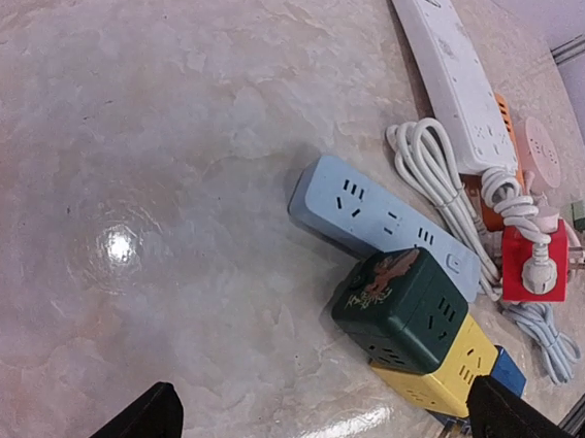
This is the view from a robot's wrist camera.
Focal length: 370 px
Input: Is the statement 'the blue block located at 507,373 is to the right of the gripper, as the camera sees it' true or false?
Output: true
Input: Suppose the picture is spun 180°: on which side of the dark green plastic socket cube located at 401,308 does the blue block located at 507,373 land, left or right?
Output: left
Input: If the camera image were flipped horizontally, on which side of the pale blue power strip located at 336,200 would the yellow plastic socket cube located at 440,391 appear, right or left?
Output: left
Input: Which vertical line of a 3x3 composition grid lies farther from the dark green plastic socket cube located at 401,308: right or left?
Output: left
